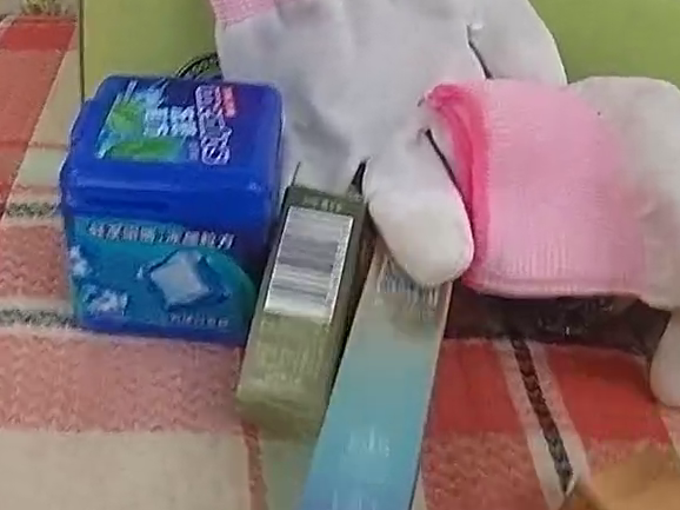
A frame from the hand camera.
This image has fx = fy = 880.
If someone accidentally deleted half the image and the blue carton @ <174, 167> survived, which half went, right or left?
Right.

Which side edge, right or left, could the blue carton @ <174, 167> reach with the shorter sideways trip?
Left.

